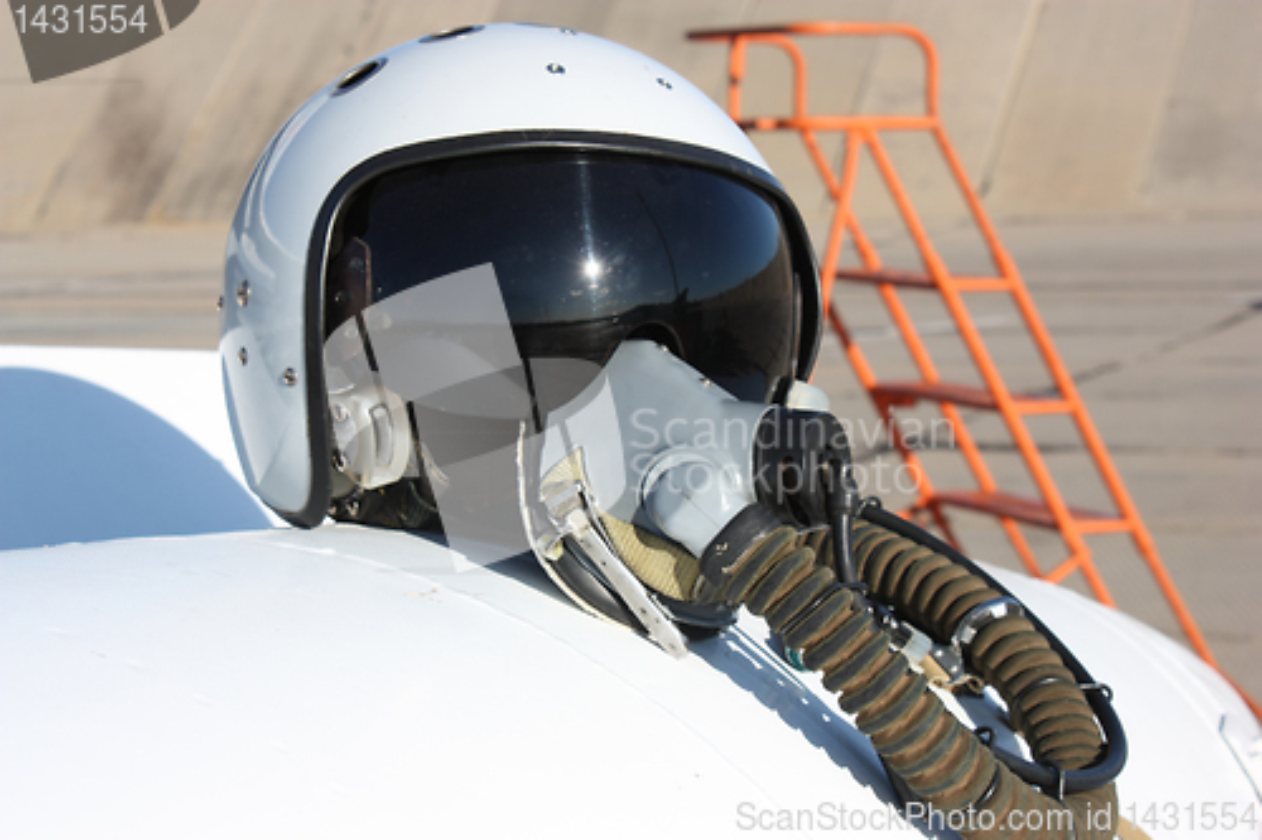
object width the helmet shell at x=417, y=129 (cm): 25.8
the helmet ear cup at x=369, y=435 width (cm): 4.8
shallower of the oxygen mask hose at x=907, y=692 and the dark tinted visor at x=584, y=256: oxygen mask hose
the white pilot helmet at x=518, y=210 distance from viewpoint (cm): 78.4
